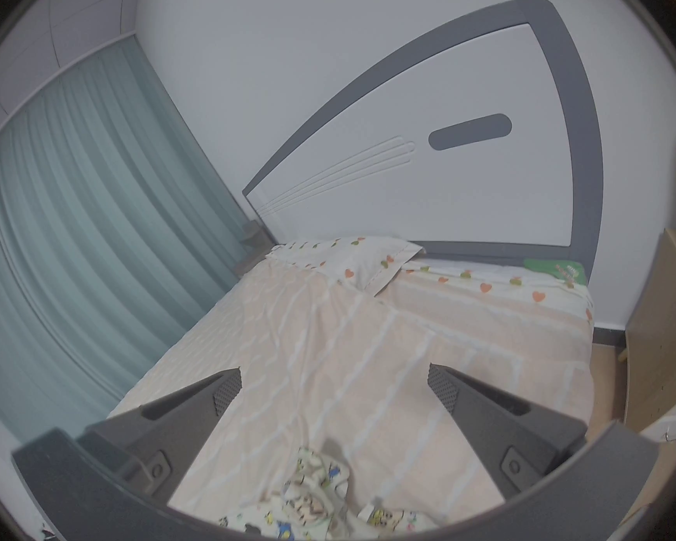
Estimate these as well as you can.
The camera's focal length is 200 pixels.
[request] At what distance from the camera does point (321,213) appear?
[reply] 76.5 cm
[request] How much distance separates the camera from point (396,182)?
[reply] 45.6 cm
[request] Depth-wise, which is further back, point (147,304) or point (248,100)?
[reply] point (147,304)
